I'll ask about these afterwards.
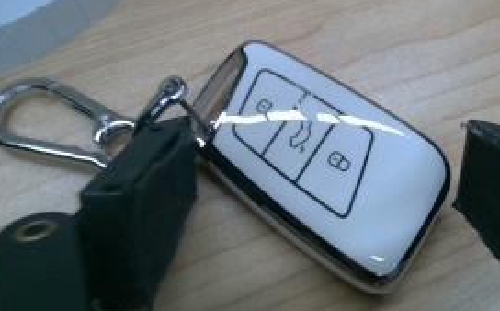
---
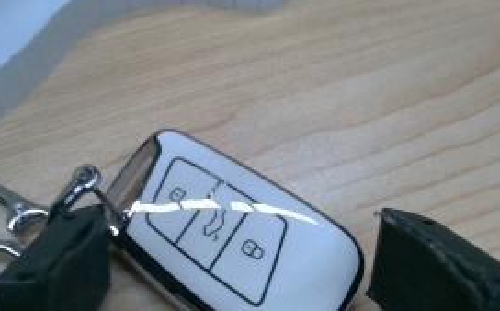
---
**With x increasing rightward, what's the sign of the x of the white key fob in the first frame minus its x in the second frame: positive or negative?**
positive

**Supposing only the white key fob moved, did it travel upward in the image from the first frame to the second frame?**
no

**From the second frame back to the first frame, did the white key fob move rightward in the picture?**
yes

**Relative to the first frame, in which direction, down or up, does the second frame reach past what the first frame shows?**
up

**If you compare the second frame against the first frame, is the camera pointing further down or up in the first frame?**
down

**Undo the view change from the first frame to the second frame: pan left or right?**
left

